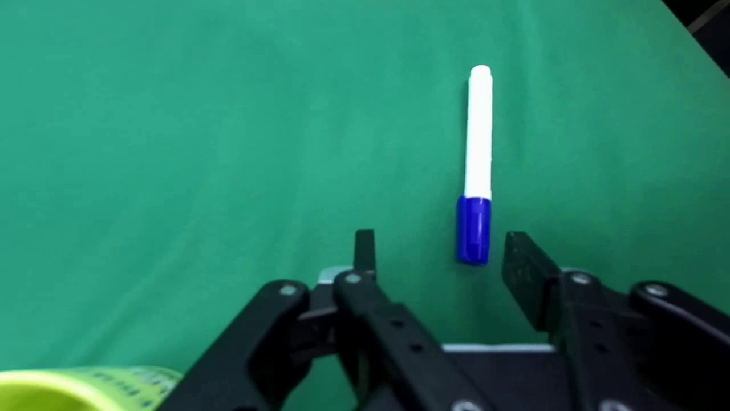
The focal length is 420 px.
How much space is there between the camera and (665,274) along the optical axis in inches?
10.02

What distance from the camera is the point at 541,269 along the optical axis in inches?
5.25

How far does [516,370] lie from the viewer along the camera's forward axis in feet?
0.295

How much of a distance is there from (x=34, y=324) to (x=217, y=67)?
0.553 feet

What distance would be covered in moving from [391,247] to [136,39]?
7.94 inches

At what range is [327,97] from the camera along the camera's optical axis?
263mm

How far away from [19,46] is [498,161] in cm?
29.5

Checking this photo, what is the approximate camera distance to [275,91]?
259mm

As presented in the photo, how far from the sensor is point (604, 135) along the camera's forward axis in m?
0.282

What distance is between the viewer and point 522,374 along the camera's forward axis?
89 millimetres

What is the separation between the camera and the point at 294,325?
108mm

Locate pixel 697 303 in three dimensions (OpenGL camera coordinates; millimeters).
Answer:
(88, -25, -111)

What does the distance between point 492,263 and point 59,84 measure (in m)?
0.271

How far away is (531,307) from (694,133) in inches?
9.63

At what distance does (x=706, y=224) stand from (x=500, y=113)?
0.490 feet

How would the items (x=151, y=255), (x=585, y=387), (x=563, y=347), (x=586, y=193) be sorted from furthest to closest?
(x=586, y=193) > (x=151, y=255) > (x=563, y=347) > (x=585, y=387)

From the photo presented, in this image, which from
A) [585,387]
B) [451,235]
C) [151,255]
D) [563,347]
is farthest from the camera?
[451,235]

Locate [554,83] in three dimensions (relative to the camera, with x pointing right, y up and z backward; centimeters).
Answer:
(12.9, 8.6, -29.0)

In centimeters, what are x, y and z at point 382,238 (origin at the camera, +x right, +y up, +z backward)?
(0.9, -1.8, -23.8)

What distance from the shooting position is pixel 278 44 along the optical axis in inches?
10.65

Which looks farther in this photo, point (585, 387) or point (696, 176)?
point (696, 176)

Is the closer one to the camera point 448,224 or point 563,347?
point 563,347
